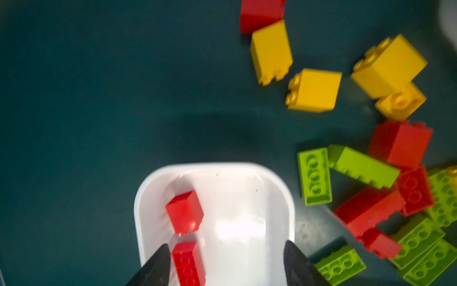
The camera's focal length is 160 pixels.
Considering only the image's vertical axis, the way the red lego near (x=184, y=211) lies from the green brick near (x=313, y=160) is down.
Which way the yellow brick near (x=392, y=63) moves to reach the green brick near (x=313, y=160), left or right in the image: left.
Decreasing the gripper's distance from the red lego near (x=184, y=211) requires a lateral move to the left.
